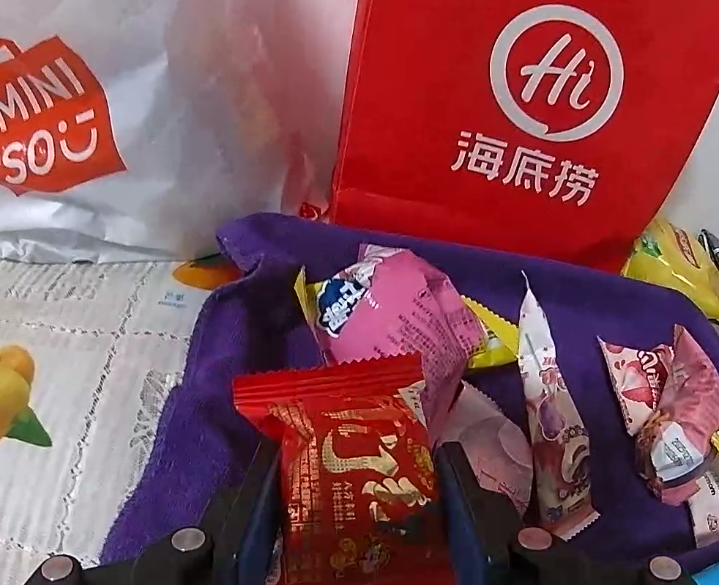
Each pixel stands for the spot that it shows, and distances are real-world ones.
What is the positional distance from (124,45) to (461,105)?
0.177 metres

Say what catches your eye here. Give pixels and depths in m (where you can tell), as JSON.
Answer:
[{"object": "white Miniso bag", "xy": [61, 72], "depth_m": 0.163}, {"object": "red paper bag", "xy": [523, 72], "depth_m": 0.218}, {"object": "red snack packet", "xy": [356, 489], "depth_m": 0.096}, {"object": "purple cloth", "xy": [222, 386]}]

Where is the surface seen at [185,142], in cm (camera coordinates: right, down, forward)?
(-8.6, -7.7, 20.7)

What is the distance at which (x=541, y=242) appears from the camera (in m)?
0.286

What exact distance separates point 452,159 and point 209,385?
0.186m

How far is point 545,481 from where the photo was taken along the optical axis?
0.555ft

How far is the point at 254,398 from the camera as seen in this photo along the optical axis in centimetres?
11.5

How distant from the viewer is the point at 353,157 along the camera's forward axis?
0.258 m

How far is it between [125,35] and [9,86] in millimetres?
76

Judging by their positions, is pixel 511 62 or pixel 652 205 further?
pixel 652 205

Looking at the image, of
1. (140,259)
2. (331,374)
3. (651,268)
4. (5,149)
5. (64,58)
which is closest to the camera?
(331,374)

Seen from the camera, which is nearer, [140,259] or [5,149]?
[5,149]

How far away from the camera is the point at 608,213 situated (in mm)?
270

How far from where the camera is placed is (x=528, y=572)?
0.065 metres

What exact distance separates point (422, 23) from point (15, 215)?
10.15 inches

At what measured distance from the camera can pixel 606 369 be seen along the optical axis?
25.3 centimetres

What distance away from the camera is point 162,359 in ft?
0.683

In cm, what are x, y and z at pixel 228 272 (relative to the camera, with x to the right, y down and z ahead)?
(-7.9, -1.3, 26.5)
